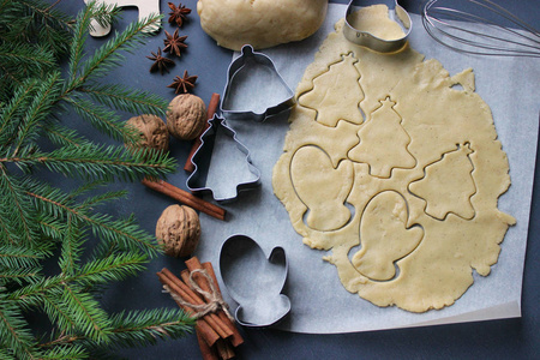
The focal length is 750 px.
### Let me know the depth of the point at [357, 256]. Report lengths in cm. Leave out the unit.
60.9

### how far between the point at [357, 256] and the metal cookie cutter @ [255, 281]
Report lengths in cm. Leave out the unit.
8.5

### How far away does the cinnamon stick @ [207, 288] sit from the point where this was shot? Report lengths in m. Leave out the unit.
0.590

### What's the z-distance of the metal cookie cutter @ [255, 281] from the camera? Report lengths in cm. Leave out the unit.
60.4

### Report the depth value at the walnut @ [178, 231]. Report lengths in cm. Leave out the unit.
58.5

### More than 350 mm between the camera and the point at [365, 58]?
Yes

